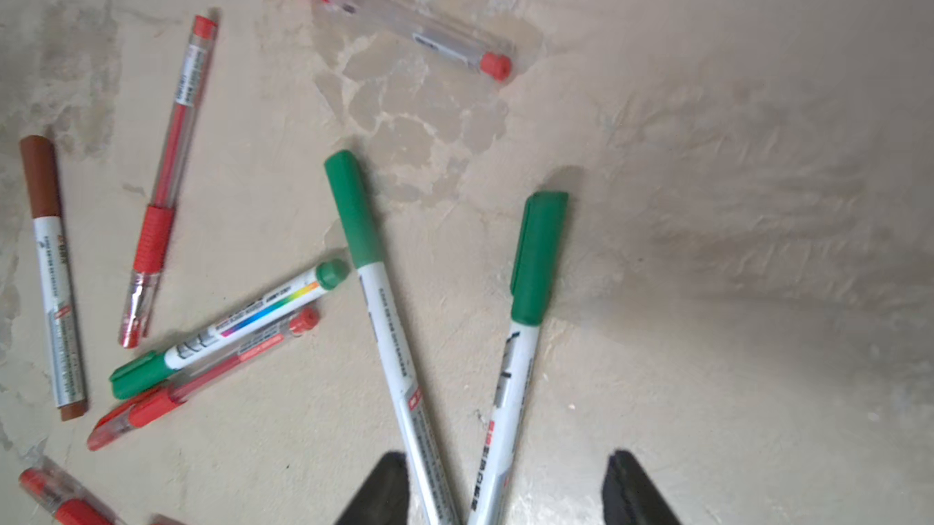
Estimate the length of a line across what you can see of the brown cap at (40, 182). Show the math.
True span ≈ 4.1 cm
Endpoints: (35, 135), (45, 215)
Span in pixels = √((45 - 35)² + (215 - 135)²) = 81 px
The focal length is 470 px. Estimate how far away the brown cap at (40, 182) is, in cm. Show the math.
Depth = focal length · true span / span in pixels = 470 · 4.1 / 81 = 23.8 cm
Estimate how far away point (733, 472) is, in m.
0.139
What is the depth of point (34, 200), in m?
0.250
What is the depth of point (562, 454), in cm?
15.7
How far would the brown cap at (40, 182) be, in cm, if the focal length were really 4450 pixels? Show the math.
Depth = focal length · true span / span in pixels = 4450 · 4.1 / 81 = 225.2 cm
